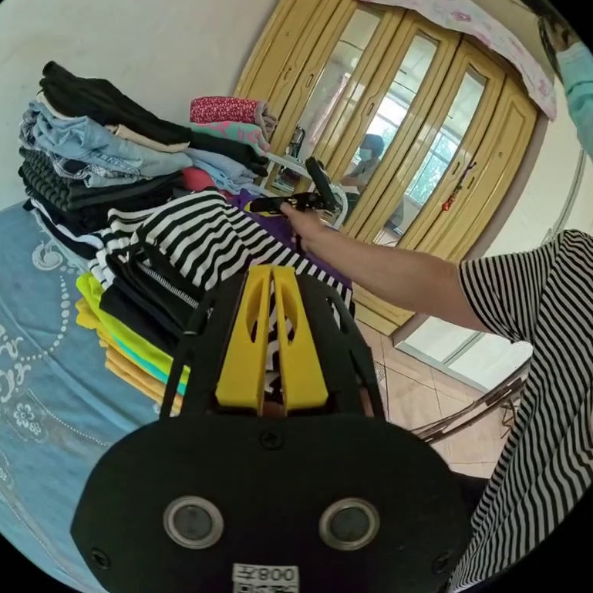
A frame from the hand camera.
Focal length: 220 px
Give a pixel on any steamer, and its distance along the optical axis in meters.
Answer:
I don't see the steamer anywhere in the frame.
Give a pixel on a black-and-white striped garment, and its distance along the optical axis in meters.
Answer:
x=207, y=237, 0.41 m
